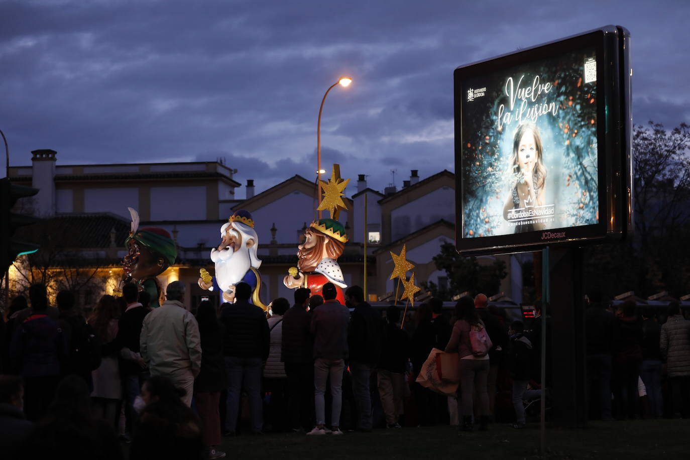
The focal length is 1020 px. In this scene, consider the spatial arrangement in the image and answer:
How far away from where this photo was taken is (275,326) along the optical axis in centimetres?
1452

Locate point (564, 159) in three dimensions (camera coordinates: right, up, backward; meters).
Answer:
(2.94, 0.95, -13.71)

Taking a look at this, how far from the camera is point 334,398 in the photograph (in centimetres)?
1366

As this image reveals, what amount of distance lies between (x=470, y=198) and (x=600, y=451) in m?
4.50

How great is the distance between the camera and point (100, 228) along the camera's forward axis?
7219 centimetres

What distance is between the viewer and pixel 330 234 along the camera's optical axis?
20484mm

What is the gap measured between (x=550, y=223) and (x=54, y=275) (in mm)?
43535

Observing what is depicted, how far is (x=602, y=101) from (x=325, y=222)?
8.27 m

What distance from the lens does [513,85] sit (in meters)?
14.5

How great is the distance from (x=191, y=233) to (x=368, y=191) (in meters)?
14.0

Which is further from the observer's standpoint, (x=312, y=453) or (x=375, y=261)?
(x=375, y=261)

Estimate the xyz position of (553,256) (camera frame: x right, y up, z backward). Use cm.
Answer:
(292, -38, -1430)

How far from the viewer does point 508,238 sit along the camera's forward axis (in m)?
14.4

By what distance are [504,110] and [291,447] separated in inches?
227

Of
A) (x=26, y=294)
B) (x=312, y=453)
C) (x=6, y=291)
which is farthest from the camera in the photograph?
(x=26, y=294)

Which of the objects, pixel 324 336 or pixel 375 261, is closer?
pixel 324 336

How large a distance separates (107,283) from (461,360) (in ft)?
149

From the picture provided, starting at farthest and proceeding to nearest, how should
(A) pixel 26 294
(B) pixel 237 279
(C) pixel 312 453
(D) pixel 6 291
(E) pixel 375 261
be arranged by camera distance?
(E) pixel 375 261
(A) pixel 26 294
(D) pixel 6 291
(B) pixel 237 279
(C) pixel 312 453

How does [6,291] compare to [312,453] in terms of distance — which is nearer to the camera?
[312,453]

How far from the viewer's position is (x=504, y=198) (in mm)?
14469

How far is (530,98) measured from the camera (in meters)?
14.3

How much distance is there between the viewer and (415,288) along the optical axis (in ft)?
69.4

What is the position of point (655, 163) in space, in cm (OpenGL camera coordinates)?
(1628, 347, -5369)
